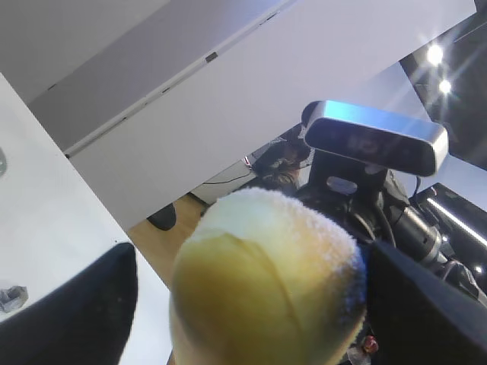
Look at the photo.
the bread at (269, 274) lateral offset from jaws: Right: 0.004 meters
